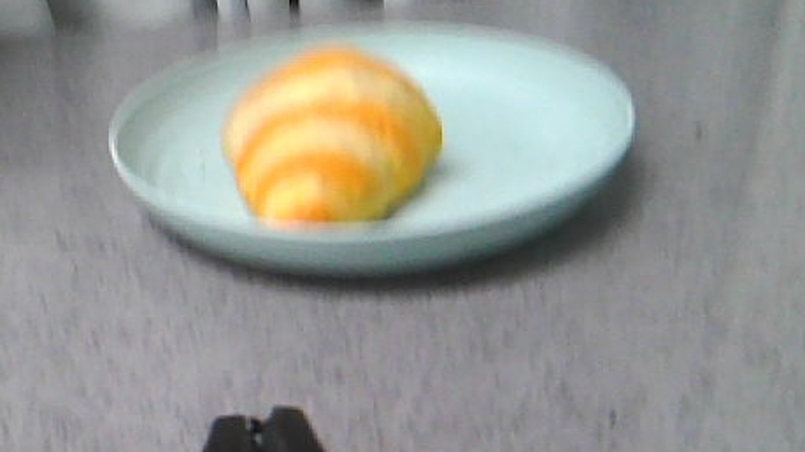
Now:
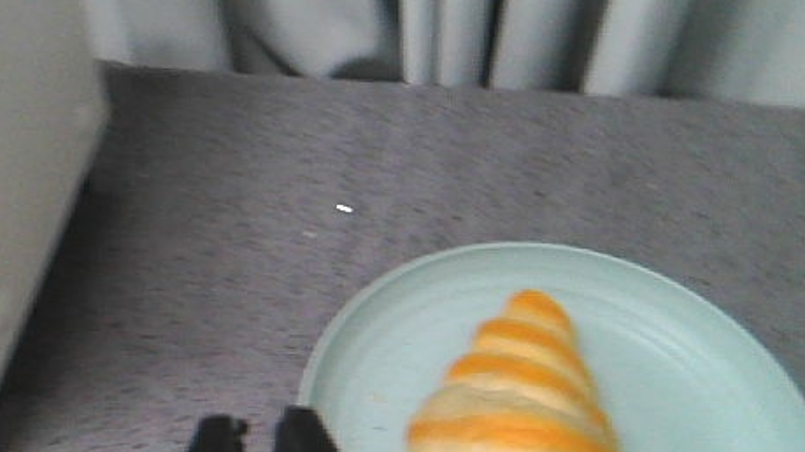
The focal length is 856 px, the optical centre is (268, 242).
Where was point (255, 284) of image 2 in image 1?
[78, 122]
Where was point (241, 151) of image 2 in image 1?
[65, 63]
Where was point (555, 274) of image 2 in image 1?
hidden
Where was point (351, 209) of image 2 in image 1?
hidden
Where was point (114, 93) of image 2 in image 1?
out of view
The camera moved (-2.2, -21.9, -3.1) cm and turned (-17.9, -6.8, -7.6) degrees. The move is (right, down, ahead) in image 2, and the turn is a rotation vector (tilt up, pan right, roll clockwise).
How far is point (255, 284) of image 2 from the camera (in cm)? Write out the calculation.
In image 1: (78, 122)
Lens distortion: small
Without the rotation = (78, 122) rotated by (17.9, 6.8, 7.6) degrees = (207, -188)
Parallax in y = -188 - 284 = -472 px
Pixels from centre = -188 - 242 = -430 px
Depth = (focal length * move down - pixels from centre * move ahead) / parallax = (856 * (-21.9) - (-430) * (-3.1)) / (-472) = (-18746.4 - 1333) / (-472) = -20079.4 / (-472) = 42.5 cm
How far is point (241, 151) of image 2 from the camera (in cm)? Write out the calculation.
In image 1: (65, 63)
Lens distortion: small
Without the rotation = (65, 63) rotated by (17.9, 6.8, 7.6) degrees = (198, -261)
Parallax in y = -261 - 151 = -412 px
Pixels from centre = -261 - 242 = -503 px
Depth = (focal length * move down - pixels from centre * move ahead) / parallax = (856 * (-21.9) - (-503) * (-3.1)) / (-412) = (-18746.4 - 1559.3) / (-412) = -20305.7 / (-412) = 49.3 cm
